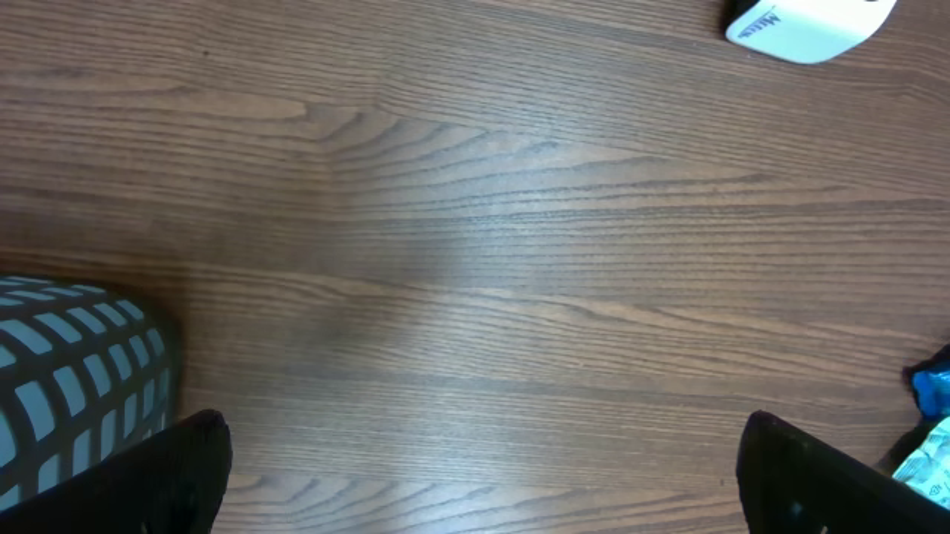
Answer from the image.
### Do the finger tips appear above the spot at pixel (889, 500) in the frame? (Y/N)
Y.

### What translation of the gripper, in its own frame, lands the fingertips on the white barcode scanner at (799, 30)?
229 millimetres right, 75 millimetres up and 311 millimetres forward.

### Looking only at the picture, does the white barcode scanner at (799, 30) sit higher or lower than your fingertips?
Higher.

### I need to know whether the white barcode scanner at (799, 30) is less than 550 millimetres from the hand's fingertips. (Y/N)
Y.

